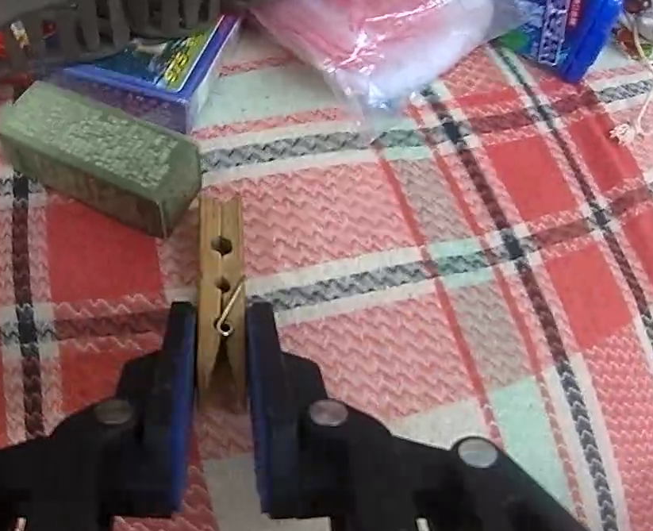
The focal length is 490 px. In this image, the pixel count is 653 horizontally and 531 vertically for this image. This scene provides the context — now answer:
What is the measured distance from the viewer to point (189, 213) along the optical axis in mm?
142

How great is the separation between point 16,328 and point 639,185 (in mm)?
238

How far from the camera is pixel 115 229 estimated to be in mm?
135

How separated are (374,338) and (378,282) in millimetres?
17

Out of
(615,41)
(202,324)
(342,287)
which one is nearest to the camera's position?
(202,324)

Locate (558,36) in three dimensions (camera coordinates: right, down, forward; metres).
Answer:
(0.102, -0.089, 0.173)

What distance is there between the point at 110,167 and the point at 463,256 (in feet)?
0.357

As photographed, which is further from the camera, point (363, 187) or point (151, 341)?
point (363, 187)

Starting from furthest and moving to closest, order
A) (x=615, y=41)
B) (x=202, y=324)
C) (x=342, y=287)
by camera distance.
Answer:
(x=615, y=41)
(x=342, y=287)
(x=202, y=324)

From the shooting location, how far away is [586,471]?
0.417 feet

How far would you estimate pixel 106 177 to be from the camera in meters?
0.123

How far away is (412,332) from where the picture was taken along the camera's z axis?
5.45 inches

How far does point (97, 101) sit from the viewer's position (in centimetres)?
12.9

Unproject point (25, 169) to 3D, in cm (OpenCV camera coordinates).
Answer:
(-9.4, -2.9, 13.2)

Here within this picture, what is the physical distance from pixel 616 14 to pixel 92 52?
19.6 centimetres

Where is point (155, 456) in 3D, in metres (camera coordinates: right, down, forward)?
(-0.025, 0.031, 0.069)

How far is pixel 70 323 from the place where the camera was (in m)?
0.122

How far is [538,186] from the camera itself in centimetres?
17.0

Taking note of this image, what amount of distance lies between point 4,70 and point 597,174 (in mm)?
222

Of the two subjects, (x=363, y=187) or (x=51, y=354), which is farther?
(x=363, y=187)

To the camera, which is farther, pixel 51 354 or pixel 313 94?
pixel 313 94

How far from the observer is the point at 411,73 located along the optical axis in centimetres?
17.0

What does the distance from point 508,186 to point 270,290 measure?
0.308 ft
